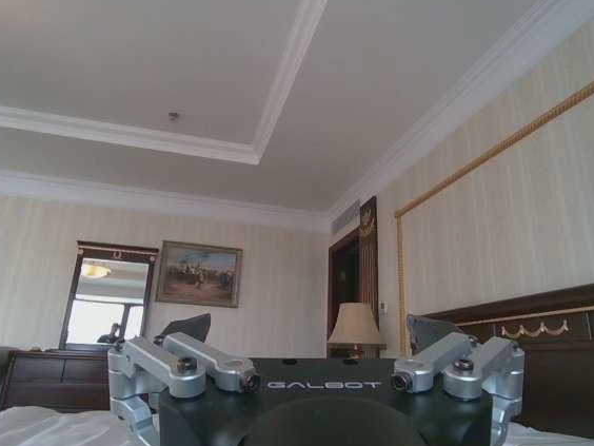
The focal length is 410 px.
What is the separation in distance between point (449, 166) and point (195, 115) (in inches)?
71.24

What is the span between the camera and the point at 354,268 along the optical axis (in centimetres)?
426.3

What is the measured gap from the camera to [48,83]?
2720 mm

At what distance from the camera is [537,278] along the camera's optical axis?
1.758 m

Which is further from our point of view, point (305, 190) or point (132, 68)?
point (305, 190)

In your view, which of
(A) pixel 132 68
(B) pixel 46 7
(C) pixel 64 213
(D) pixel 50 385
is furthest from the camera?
(C) pixel 64 213

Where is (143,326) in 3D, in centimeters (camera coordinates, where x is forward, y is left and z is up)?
(372.7, 139.8, -94.4)

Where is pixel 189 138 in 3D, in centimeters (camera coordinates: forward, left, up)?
(334.7, 87.6, 68.5)

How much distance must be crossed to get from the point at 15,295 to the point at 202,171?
1.968 m

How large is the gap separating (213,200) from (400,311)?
230.1cm

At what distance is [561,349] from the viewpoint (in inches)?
60.99

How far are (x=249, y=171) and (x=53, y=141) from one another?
1578 millimetres

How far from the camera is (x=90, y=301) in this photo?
12.020 feet

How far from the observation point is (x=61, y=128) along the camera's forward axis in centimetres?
310.5

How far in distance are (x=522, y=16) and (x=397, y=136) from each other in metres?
1.173

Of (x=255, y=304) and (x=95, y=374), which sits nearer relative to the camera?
(x=95, y=374)

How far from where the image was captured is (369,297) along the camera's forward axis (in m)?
3.325

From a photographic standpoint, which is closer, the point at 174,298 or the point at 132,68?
the point at 132,68

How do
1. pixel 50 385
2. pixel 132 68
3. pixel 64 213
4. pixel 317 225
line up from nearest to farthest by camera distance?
1. pixel 132 68
2. pixel 50 385
3. pixel 64 213
4. pixel 317 225

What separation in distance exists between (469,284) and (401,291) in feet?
2.331

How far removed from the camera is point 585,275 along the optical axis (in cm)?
155.1

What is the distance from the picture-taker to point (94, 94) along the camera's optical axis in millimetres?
2824

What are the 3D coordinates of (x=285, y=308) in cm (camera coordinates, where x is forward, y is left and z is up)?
(415.8, 11.1, -86.1)
